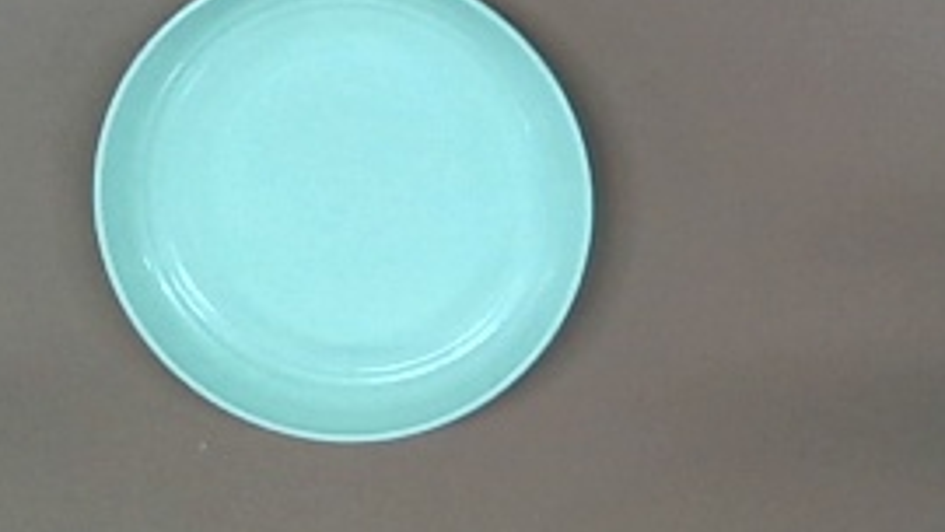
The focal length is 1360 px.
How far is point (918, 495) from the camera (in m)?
0.590
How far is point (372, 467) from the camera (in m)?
0.590
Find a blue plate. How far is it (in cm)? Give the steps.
Pixel: (341, 159)
Edge pixels: (96, 199), (589, 199)
Size in pixels = 589 − 96 = 493 px
Real size ≈ 19.8 cm
Depth = focal length × real size / size in pixels = 1360 × 19.8 / 493 = 54.6 cm
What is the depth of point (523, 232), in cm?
55.7
